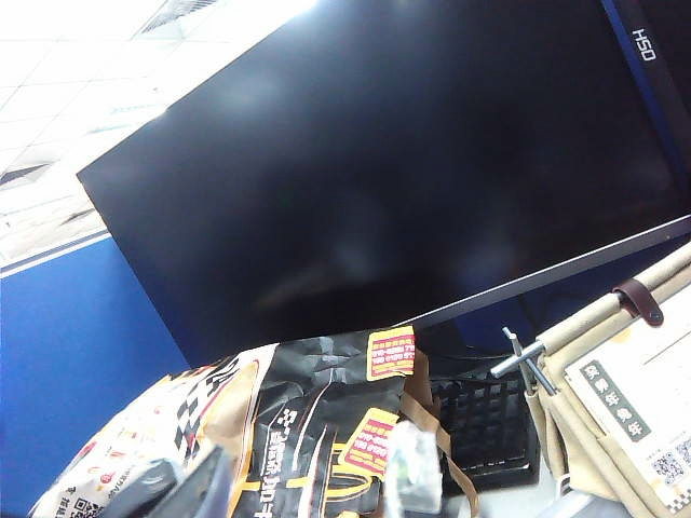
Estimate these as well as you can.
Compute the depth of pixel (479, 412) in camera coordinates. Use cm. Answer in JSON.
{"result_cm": 51.1}
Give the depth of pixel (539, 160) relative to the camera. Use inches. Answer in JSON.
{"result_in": 18.8}
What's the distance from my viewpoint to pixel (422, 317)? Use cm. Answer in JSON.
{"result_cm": 57.1}
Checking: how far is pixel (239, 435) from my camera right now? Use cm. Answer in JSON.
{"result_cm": 43.3}
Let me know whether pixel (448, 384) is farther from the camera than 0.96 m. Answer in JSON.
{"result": false}
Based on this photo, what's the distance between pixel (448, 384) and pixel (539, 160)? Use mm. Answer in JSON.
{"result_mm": 272}
